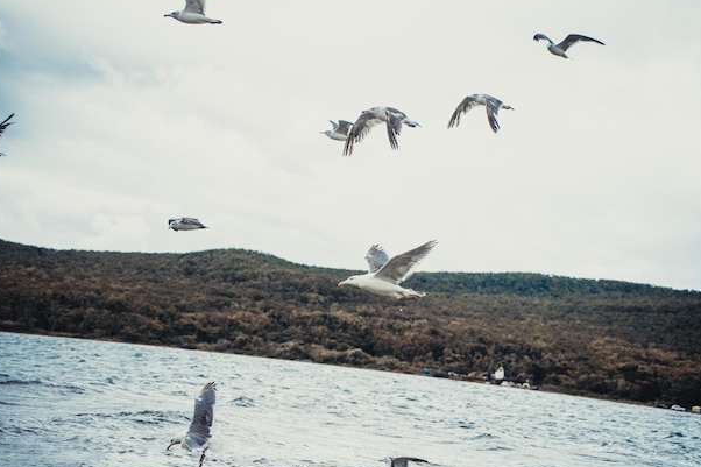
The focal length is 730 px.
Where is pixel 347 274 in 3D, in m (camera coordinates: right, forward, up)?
(-0.31, 77.26, -4.31)

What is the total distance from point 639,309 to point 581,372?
21.9m

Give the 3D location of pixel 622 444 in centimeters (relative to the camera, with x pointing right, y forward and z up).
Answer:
(787, 2122, -610)

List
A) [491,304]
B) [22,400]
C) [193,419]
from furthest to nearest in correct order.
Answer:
[491,304], [22,400], [193,419]

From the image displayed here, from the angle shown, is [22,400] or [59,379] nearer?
[22,400]

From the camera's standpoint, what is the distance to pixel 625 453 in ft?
63.0

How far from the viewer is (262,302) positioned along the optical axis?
2316 inches

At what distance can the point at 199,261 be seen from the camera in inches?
2778

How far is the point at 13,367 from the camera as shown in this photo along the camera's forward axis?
20461mm

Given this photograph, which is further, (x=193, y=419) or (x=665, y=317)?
(x=665, y=317)

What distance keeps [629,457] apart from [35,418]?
14.1m

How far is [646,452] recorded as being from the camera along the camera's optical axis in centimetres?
2002

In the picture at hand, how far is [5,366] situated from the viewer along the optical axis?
2049cm

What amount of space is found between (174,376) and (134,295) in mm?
27490

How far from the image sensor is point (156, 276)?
6290 cm

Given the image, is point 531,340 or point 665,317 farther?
point 665,317

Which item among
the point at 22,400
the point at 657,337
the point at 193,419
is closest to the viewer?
the point at 193,419

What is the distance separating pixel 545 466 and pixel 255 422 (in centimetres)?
636

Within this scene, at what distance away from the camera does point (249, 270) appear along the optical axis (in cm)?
6846

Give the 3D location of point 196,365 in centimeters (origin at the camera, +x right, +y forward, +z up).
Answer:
(-679, 3216, -579)

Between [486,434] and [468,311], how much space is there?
45.2 meters

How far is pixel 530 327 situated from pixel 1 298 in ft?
126

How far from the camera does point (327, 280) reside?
2721 inches
